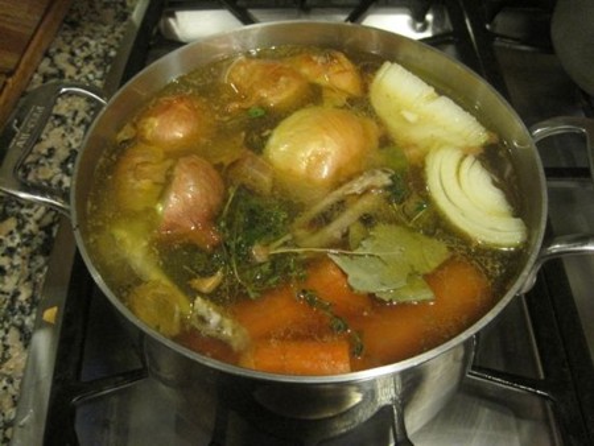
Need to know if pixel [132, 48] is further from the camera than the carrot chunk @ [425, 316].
yes
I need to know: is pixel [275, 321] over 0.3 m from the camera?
yes
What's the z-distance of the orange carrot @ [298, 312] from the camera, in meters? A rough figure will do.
0.54 m
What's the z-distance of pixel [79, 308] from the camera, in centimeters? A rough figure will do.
59 cm
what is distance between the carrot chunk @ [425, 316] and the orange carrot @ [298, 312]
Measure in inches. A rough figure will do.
3 in
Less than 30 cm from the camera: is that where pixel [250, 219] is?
no
